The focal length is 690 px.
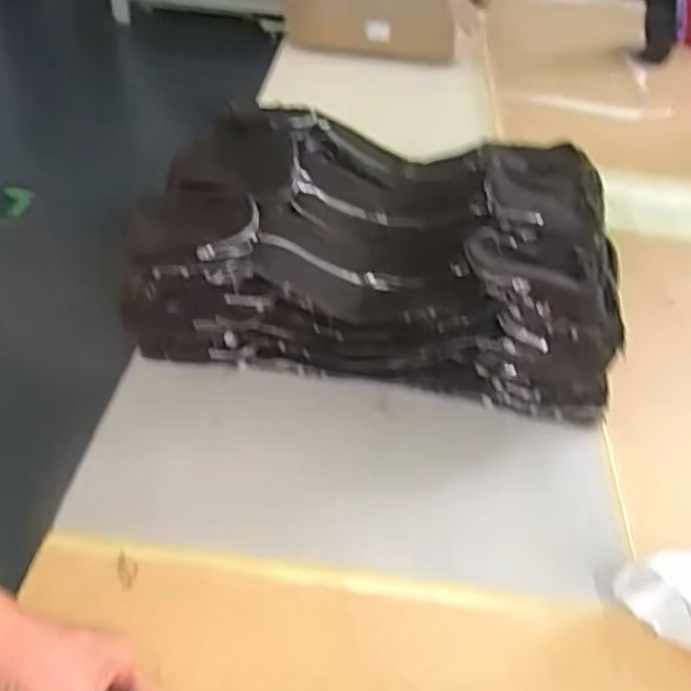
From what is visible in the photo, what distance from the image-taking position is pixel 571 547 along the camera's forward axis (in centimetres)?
67.7

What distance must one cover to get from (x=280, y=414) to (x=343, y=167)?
1.113 ft

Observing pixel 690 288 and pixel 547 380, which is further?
pixel 690 288

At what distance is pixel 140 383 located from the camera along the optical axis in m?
0.717

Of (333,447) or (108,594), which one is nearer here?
(108,594)

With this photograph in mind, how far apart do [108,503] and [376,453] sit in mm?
272

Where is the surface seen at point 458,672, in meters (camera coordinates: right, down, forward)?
(0.093, 0.267, 0.564)

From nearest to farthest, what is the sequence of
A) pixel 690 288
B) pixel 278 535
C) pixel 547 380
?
1. pixel 278 535
2. pixel 547 380
3. pixel 690 288

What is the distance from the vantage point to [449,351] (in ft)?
2.461

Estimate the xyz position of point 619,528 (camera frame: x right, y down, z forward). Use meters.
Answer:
(0.277, 0.185, 0.698)

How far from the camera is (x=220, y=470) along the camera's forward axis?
69.8 centimetres

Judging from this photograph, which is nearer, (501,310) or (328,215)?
(501,310)

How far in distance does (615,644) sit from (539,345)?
0.285 metres

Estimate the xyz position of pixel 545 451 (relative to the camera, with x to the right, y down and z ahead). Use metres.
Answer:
(0.214, 0.113, 0.739)

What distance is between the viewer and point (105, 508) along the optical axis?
0.640 meters

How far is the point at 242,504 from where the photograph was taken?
0.685 metres

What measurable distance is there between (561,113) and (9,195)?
5.646 feet

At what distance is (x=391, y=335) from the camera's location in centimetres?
74.0

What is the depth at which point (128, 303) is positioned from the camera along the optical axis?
68.9cm

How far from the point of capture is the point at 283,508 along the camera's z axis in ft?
2.266

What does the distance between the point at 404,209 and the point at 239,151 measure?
0.695 feet

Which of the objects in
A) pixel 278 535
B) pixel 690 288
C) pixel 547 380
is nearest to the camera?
pixel 278 535

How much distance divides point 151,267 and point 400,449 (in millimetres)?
318
